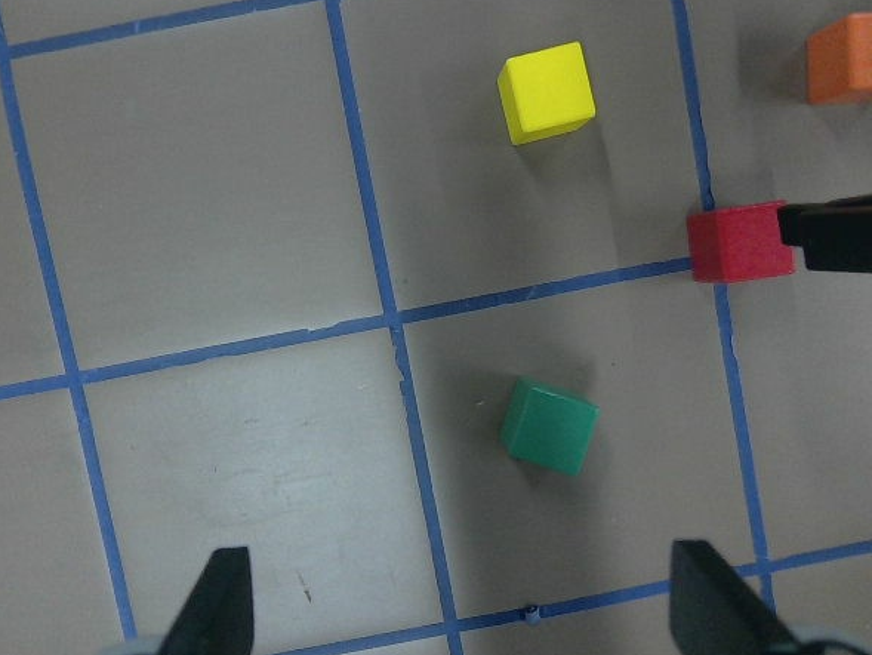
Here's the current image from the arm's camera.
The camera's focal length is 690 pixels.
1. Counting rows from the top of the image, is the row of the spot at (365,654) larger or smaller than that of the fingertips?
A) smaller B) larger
B
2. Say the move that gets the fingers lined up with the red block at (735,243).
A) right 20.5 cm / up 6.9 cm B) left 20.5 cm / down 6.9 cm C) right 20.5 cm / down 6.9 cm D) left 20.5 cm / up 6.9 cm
A
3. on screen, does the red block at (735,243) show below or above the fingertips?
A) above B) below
A
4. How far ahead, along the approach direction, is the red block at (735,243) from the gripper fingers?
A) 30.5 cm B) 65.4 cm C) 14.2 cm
A
